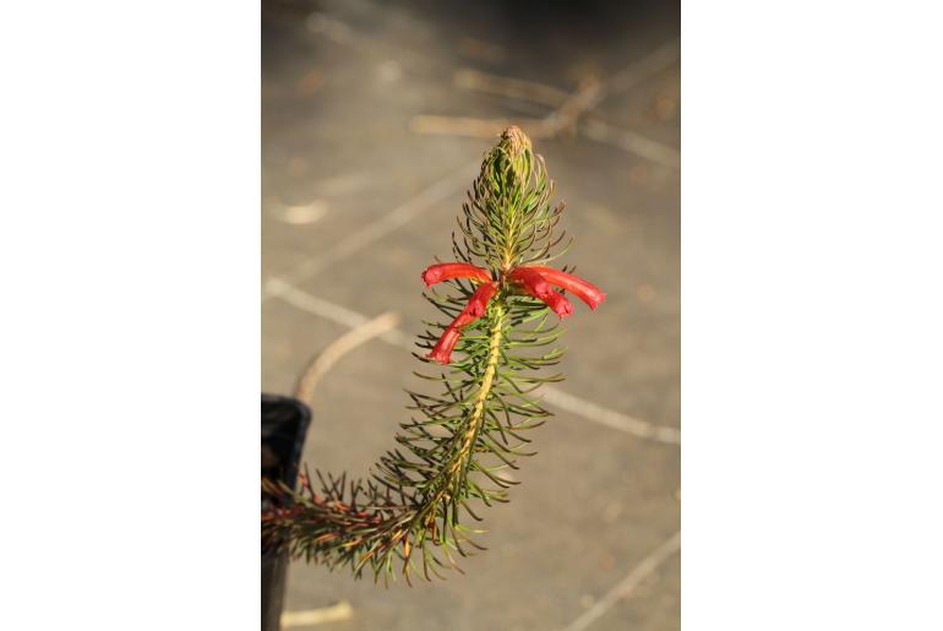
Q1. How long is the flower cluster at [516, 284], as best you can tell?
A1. 0.041 m

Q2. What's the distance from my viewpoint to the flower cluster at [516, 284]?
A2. 0.412 m

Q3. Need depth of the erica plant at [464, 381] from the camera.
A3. 0.426 m

